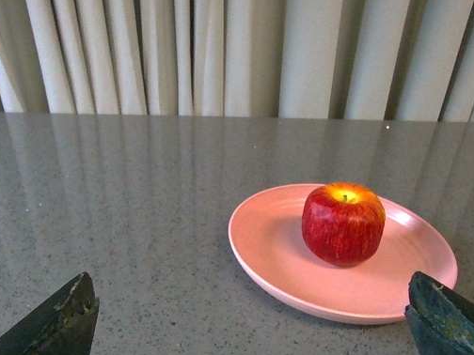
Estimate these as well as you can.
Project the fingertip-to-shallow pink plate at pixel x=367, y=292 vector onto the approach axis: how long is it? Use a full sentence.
Counting only the direction the gripper points, the shallow pink plate is ahead of the jaw tips by 15.5cm.

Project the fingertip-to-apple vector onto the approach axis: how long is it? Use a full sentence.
Counting only the direction the gripper points, the apple is ahead of the jaw tips by 18.0cm.

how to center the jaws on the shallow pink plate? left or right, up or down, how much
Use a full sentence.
Before approaching the shallow pink plate, the arm must first move 12.2cm to the right and 15.6cm down.

